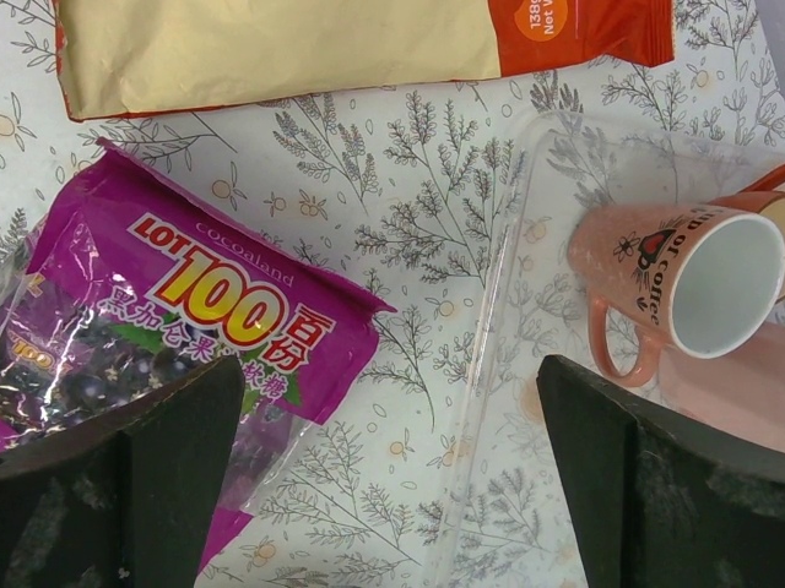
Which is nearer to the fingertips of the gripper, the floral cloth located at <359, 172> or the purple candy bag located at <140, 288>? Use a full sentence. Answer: Between the floral cloth and the purple candy bag, my fingertips are closest to the purple candy bag.
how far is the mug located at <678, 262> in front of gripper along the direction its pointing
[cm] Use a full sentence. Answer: Only counting the approach direction, the mug located at <678, 262> is forward of the fingertip plane by 7 centimetres.
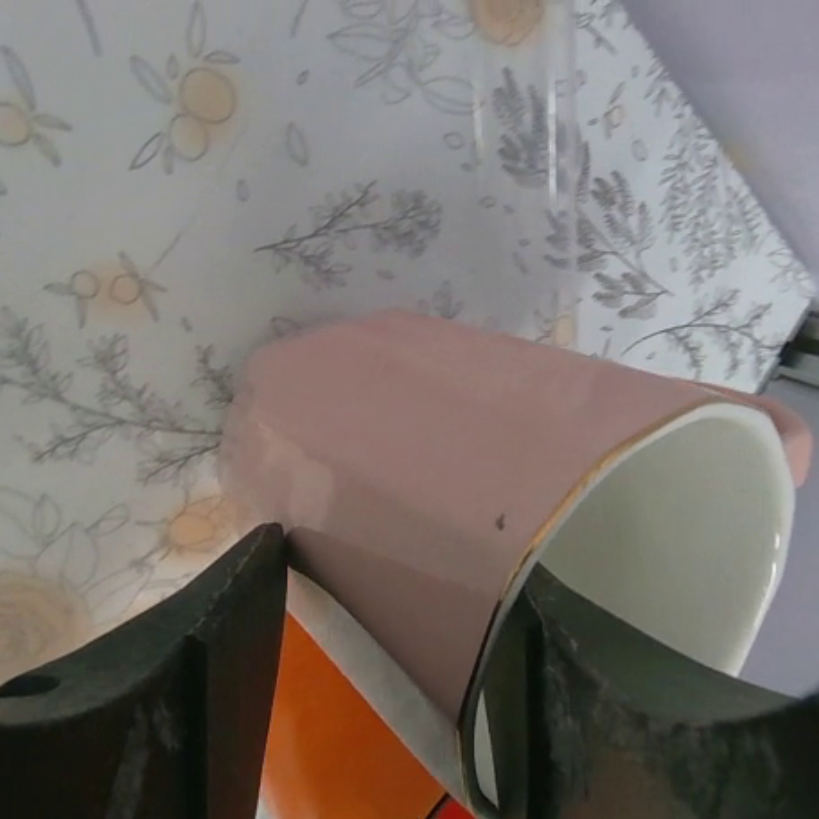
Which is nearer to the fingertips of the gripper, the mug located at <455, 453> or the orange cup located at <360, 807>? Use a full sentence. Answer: Between the mug located at <455, 453> and the orange cup located at <360, 807>, my fingertips are closest to the mug.
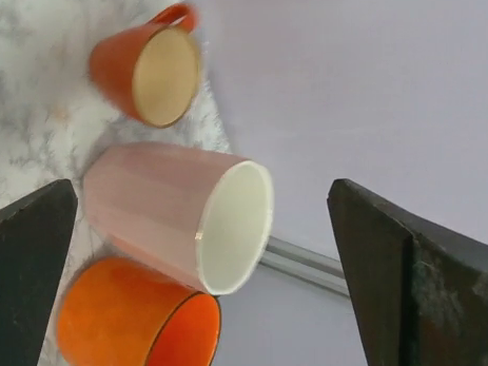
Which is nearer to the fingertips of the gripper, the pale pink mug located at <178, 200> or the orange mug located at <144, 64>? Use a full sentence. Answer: Between the pale pink mug located at <178, 200> and the orange mug located at <144, 64>, my fingertips are closest to the pale pink mug.
